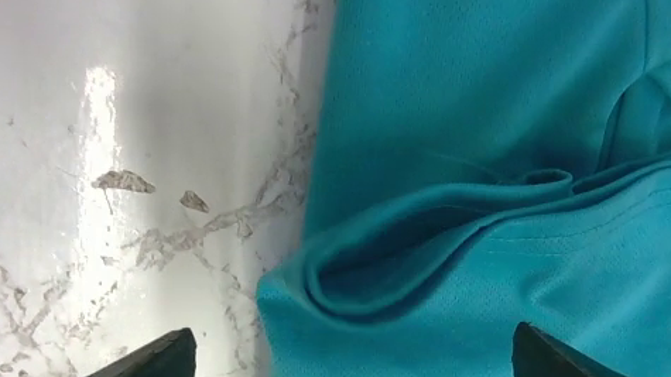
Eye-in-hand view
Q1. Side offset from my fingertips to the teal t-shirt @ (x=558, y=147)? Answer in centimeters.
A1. Right 6.6 centimeters.

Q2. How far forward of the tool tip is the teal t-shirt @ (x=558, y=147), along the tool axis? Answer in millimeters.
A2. Around 63 millimeters.

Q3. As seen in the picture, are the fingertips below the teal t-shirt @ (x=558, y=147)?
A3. Yes.

